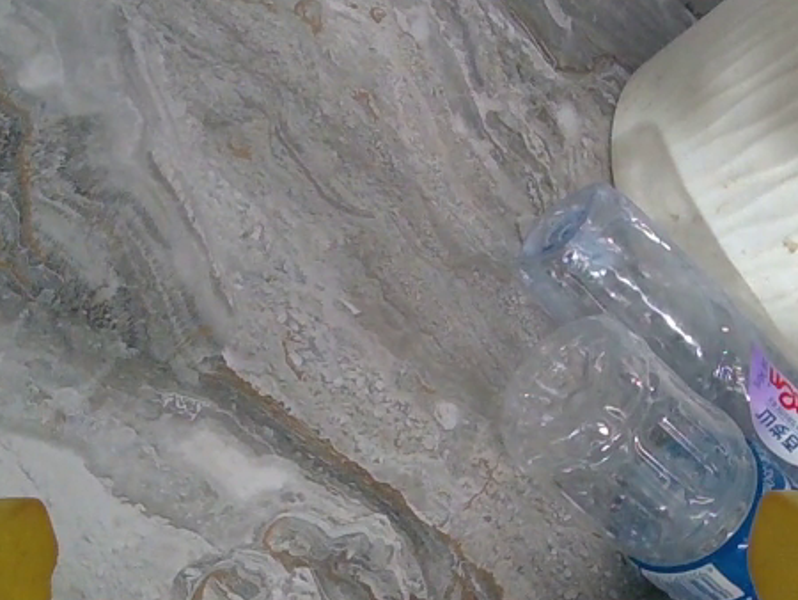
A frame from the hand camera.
> Measure the sideways offset of the blue label near 711,586 from the jaws.
109mm to the right.
> How far must I push the gripper forward so the fingertips line up with the blue label near 711,586?
100mm.
> Which direction along the image's vertical axis must the gripper shift to point at the blue label near 711,586?
Down.
